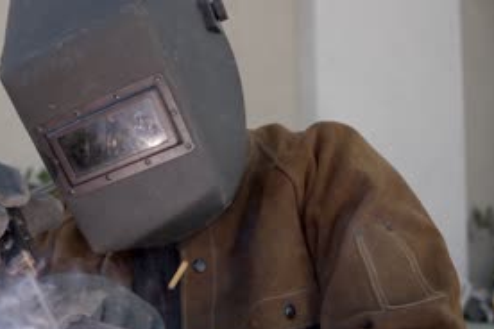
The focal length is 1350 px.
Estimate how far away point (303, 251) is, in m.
1.582
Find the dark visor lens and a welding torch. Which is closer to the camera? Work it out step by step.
Dark visor lens: pixel (115, 134), depth ≈ 143.0 cm
Welding torch: pixel (17, 220), depth ≈ 119.9 cm
Comparison: 119.9 < 143.0
Closer to the camera: welding torch
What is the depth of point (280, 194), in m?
1.583
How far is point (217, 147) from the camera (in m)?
1.455
